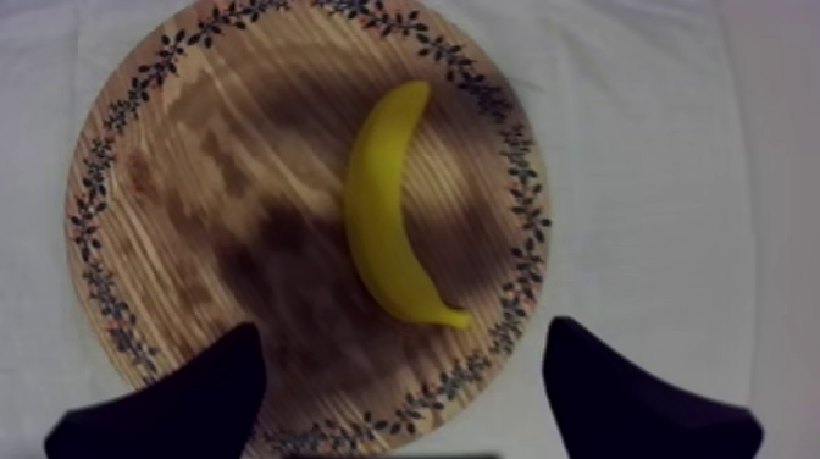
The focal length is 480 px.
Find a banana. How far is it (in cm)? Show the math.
Location: (399, 285)
Edges: (378, 102), (416, 323)
Size in the image = sqrt((416 - 378)^2 + (323 - 102)^2) = 224 px
Actual size: about 12.8 cm
Distance = focal length * actual size / size in the image = 480 * 12.8 / 224 = 27.4 cm
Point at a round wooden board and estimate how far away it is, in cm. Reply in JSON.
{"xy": [240, 94], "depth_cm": 26.1}
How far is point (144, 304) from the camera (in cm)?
24.5
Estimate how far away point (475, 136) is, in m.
0.287
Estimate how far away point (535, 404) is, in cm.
30.7
